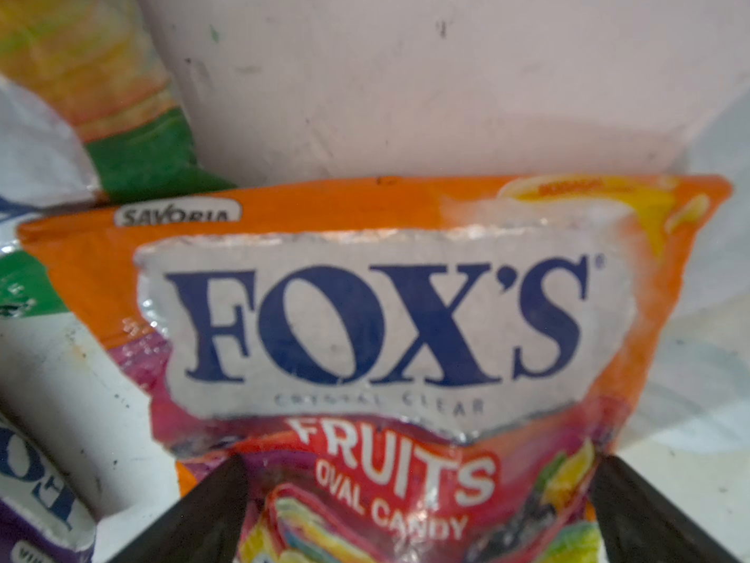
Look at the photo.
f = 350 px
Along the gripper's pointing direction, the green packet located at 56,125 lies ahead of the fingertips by 5mm.
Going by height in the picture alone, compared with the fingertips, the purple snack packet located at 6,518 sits lower.
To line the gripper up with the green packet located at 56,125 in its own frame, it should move 62mm left and 82mm up.
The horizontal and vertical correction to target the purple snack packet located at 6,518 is 124mm left and 21mm down.
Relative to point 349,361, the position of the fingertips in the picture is lower.
